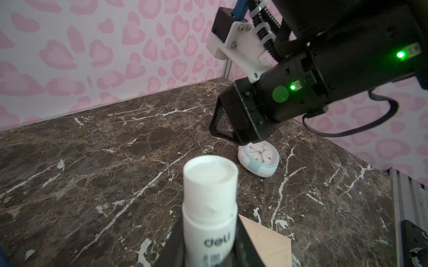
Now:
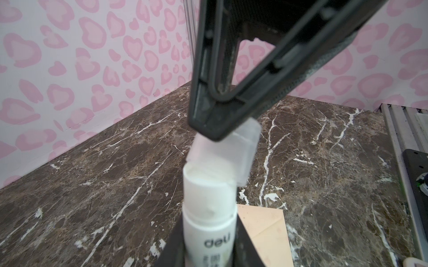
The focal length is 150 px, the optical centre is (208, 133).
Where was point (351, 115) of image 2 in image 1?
[363, 169]
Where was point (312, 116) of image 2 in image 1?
[328, 157]
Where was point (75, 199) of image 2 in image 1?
[97, 163]
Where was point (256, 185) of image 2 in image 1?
[269, 207]
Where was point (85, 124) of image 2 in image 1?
[114, 87]
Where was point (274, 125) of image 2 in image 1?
[293, 153]
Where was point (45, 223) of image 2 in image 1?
[67, 177]
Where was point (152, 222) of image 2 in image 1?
[171, 211]
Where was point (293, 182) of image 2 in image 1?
[302, 216]
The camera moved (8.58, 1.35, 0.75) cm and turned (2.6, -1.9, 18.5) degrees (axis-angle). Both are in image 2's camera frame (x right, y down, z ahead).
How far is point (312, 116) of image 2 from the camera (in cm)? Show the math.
Match in image 1: (328, 157)
Lens distortion: small
Corrected for the turn = (328, 157) rotated by (-2.6, 1.9, -18.5) degrees = (339, 123)
Parallax in x = 339 - 312 = 27 px
Pixels from centre = 339 - 208 = 131 px
Depth = (focal length · move right - pixels from centre · move ahead) / parallax = (150 · 8.58 - 131 · 0.75) / 27 = (1287 - 98.25) / 27 = 1188.75 / 27 = 44.0 cm
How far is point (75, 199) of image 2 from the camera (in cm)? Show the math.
Match in image 1: (97, 163)
Lens distortion: small
Corrected for the turn = (97, 163) rotated by (-2.6, 1.9, -18.5) degrees = (119, 202)
Parallax in x = 119 - 75 = 44 px
Pixels from centre = 119 - 208 = -89 px
Depth = (focal length · move right - pixels from centre · move ahead) / parallax = (150 · 8.58 - (-89) · 0.75) / 44 = (1287 - (-66.75)) / 44 = 1353.75 / 44 = 30.8 cm
